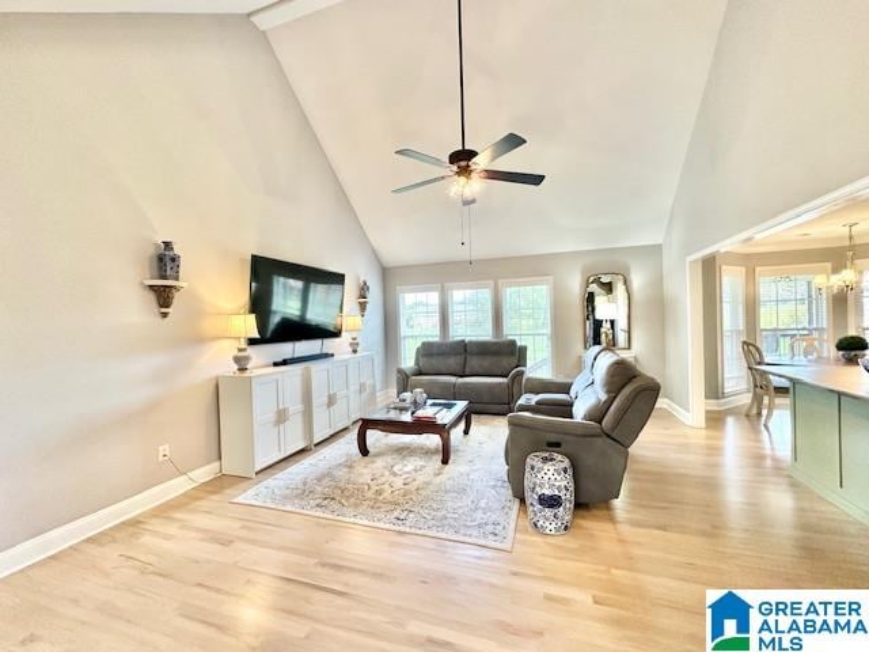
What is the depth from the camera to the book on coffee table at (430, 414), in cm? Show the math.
Edges: (414, 411), (443, 411)
Physical span across the line of sight ≈ 28.6 cm
Apparent span = 443 − 414 = 29 px
Focal length ≈ 380 px
Distance from the camera = focal length × physical span ÷ apparent span = 380 × 28.6 ÷ 29 = 374.8 cm
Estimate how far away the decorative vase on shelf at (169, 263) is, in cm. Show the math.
Edges: (168, 240), (168, 280)
Physical span across the line of sight ≈ 33.0 cm
Apparent span = 280 − 240 = 40 px
Distance from the camera = focal length × physical span ÷ apparent span = 380 × 33.0 ÷ 40 = 313.5 cm
